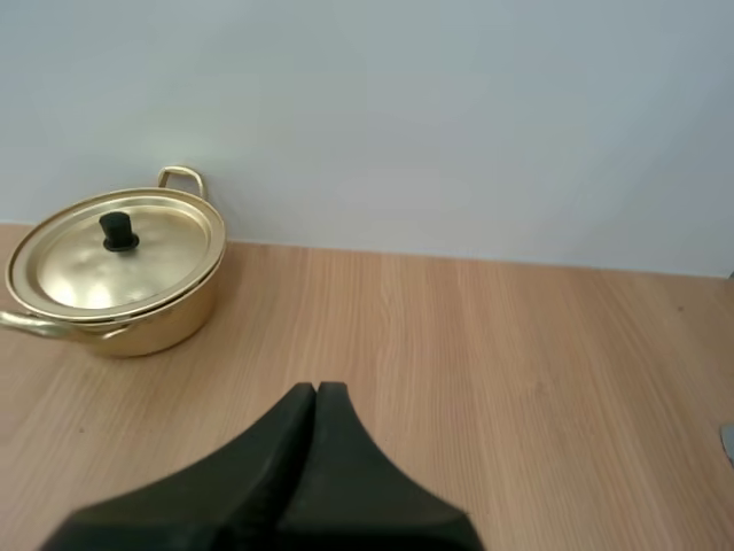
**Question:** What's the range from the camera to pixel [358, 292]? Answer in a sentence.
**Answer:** It's roughly 45.7 centimeters from the lens.

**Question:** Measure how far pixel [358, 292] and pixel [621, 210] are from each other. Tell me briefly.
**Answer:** Estimated: 28.4 centimeters.

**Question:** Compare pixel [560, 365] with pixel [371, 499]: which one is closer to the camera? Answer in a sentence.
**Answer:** Pixel [371, 499] is closer.

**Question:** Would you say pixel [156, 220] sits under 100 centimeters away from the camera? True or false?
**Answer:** True

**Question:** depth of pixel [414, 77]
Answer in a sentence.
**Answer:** I'd estimate 37.2 centimeters.

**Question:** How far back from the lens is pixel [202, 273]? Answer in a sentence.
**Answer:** It's roughly 35.6 centimeters from the lens.

